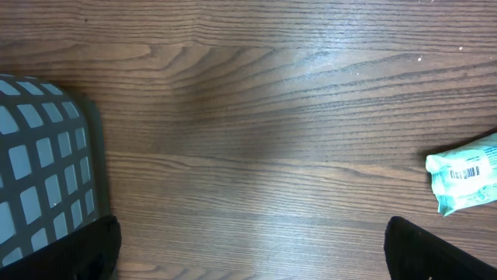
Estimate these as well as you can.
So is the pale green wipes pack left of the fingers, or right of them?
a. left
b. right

b

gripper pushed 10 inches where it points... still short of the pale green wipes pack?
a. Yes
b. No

b

